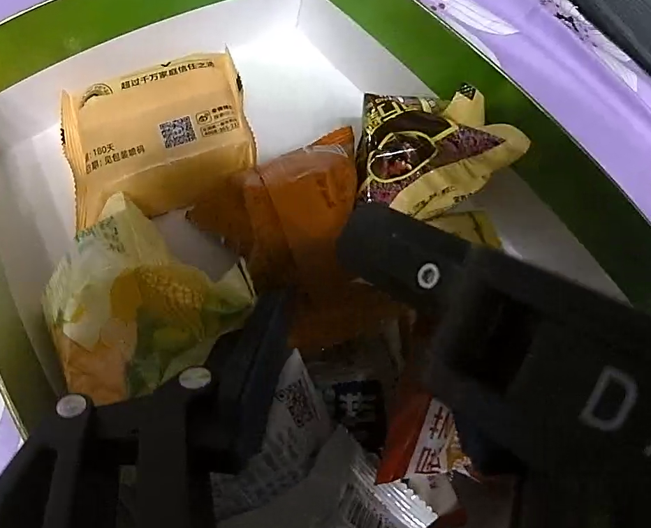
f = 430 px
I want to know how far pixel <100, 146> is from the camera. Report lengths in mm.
About 152mm.

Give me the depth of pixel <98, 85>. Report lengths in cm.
About 16.0cm.

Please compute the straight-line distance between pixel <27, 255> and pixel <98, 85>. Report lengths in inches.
About 3.2in.

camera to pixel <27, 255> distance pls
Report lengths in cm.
About 15.4cm.

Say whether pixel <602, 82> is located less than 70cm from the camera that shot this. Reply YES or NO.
YES.

